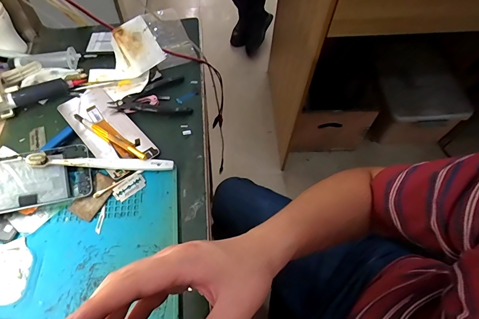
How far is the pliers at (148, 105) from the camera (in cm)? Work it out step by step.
Edges: (108, 107), (191, 108)
Real size parallel to the image plane ≈ 12.4 cm
Size in pixels = √((191 - 108)² + (108 - 107)²) = 83 px
Focal length ≈ 310 px
Distance from the camera = focal length × real size / size in pixels = 310 × 12.4 / 83 = 46.3 cm
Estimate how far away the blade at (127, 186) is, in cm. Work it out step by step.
Edges: (114, 196), (143, 176)
Real size parallel to the image plane ≈ 4.6 cm
Size in pixels = √((143 - 114)² + (196 - 176)²) = 35 px
Distance from the camera = focal length × real size / size in pixels = 310 × 4.6 / 35 = 40.7 cm
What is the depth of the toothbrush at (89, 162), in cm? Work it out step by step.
Edges: (24, 160), (173, 163)
Real size parallel to the image plane ≈ 19.4 cm
Size in pixels = √((173 - 24)² + (163 - 160)²) = 149 px
Distance from the camera = focal length × real size / size in pixels = 310 × 19.4 / 149 = 40.4 cm
